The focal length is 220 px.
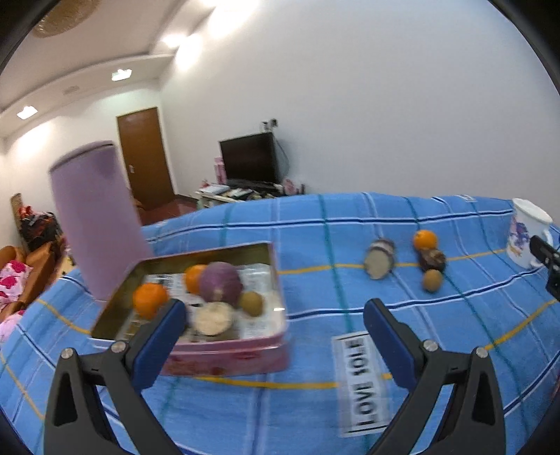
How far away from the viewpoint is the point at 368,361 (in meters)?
0.15

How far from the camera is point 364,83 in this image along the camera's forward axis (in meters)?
0.98

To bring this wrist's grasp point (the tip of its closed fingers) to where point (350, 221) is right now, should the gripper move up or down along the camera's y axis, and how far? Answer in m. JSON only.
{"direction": "up", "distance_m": 0.062}

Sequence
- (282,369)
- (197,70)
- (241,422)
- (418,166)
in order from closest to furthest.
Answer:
1. (241,422)
2. (282,369)
3. (418,166)
4. (197,70)

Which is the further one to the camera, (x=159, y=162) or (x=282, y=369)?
(x=159, y=162)

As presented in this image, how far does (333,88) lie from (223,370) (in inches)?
61.88

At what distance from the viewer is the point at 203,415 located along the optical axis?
0.388 feet

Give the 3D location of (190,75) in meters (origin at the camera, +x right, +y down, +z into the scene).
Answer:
(-1.189, -2.330, 2.207)

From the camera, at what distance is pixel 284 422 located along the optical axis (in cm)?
11.2

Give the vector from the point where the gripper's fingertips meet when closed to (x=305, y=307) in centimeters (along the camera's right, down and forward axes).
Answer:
(3.4, 3.8, 9.1)

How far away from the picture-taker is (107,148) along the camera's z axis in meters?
0.20

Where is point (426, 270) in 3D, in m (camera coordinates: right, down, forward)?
(0.199, 0.040, 0.225)

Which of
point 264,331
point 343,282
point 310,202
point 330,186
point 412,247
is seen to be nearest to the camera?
point 264,331

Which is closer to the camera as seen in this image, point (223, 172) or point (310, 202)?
point (310, 202)

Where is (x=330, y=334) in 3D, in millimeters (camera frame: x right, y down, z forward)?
(53, 89, 182)

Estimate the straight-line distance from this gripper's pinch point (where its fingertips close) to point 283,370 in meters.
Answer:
0.08

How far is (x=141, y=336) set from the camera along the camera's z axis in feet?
0.23

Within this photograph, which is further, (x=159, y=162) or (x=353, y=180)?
(x=159, y=162)

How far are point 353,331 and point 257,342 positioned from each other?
0.313 ft

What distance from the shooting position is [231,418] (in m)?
0.12

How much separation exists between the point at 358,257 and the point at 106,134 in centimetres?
449.2

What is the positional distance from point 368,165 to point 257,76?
1280 millimetres

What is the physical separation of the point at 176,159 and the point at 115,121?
158.5cm

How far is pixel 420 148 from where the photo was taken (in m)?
0.94

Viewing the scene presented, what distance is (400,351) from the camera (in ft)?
0.21

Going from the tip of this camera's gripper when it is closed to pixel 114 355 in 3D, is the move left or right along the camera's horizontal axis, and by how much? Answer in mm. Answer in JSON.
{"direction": "left", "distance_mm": 58}

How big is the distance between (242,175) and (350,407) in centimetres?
207.3
